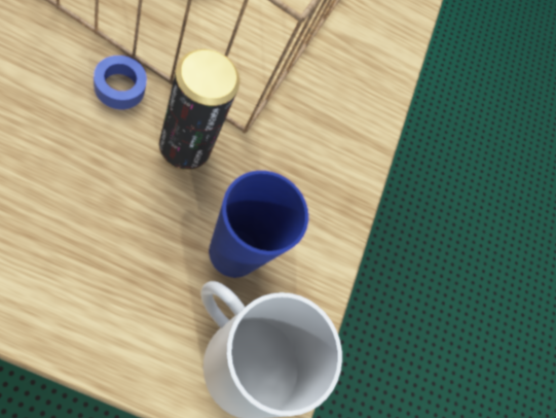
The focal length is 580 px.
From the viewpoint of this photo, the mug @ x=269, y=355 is 53.7 centimeters away.
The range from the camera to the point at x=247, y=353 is 53.1 centimeters.
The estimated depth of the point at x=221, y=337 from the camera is 46.8 centimeters.
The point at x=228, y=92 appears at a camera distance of 47.1 centimeters.
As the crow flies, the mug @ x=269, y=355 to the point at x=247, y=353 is 2.2 centimeters.
